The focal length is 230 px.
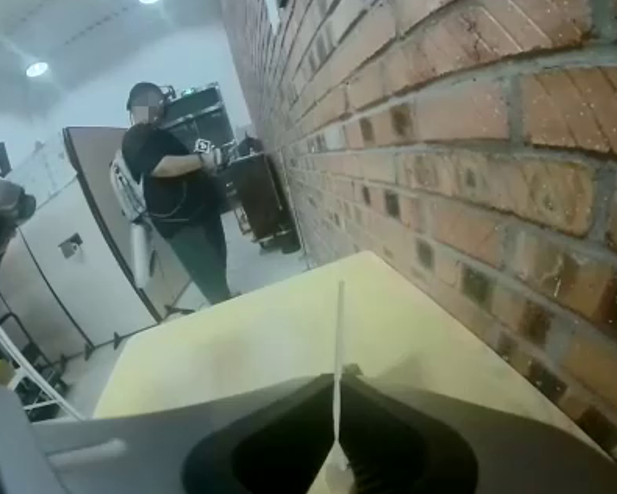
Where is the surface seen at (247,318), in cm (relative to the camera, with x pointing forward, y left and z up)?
(43.5, 11.8, -13.4)

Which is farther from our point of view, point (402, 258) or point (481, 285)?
point (402, 258)

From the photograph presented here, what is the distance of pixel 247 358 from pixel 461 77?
43.0cm

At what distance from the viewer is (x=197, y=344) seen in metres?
0.400

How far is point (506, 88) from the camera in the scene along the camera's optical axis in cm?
11.8

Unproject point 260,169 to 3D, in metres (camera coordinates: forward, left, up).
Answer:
(2.569, 0.543, 0.854)

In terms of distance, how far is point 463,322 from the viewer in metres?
0.263

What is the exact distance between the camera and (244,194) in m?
2.540

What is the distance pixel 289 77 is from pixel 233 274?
7.284 feet

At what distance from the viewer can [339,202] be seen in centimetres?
65.4

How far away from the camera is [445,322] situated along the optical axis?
28.1cm

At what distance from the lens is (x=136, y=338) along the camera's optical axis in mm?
470

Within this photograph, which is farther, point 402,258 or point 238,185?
point 238,185

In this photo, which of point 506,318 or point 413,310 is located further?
point 413,310

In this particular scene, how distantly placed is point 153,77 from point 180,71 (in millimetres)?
597

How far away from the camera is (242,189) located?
252.7cm

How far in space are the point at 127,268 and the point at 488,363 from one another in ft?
7.702
